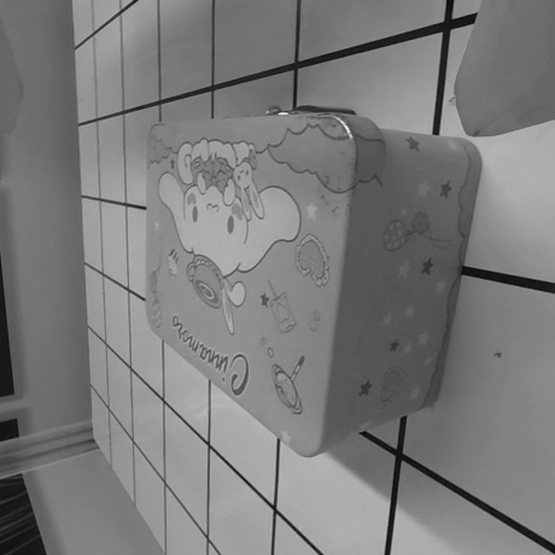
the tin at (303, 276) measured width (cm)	13
